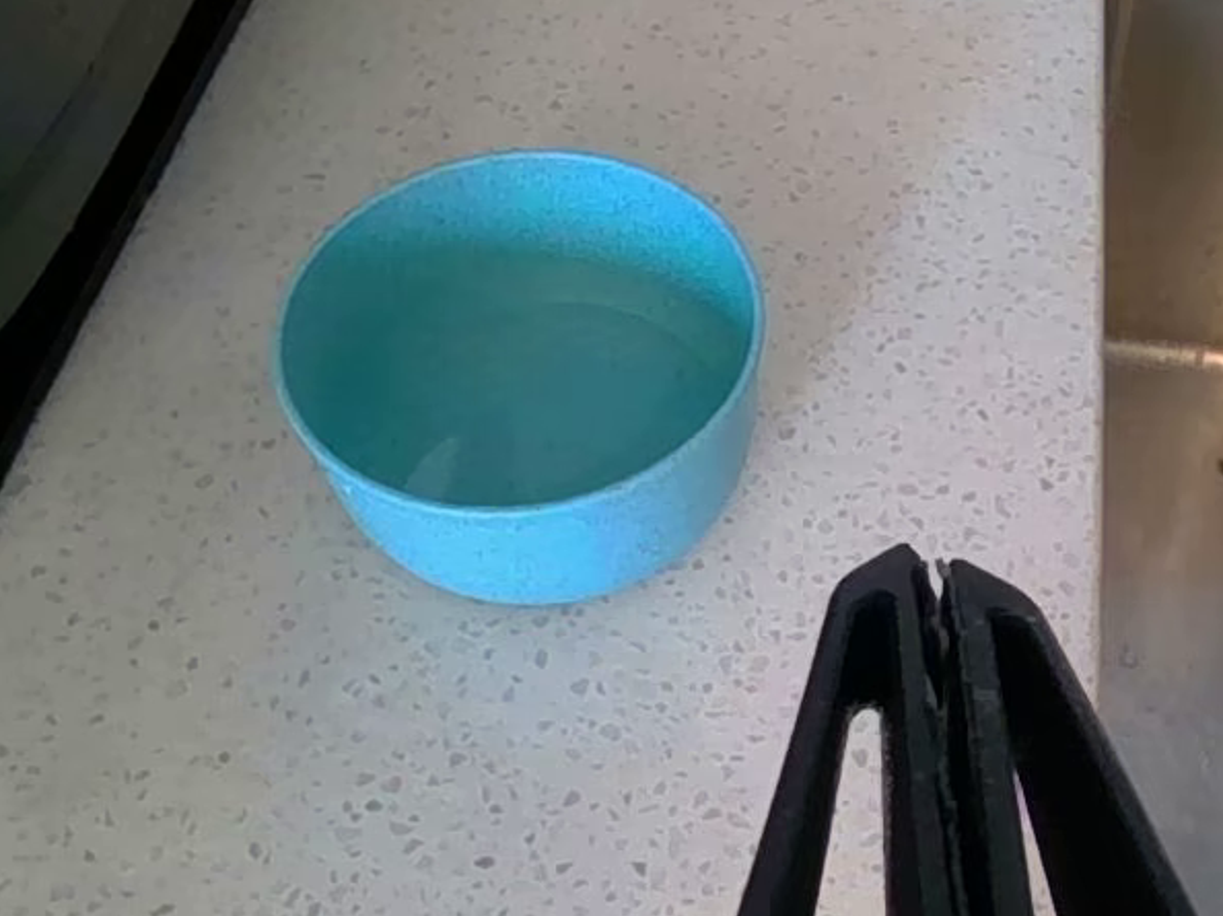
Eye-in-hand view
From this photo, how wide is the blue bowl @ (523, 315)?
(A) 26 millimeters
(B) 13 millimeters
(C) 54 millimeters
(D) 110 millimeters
(D) 110 millimeters
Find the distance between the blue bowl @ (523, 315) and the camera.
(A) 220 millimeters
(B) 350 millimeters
(B) 350 millimeters
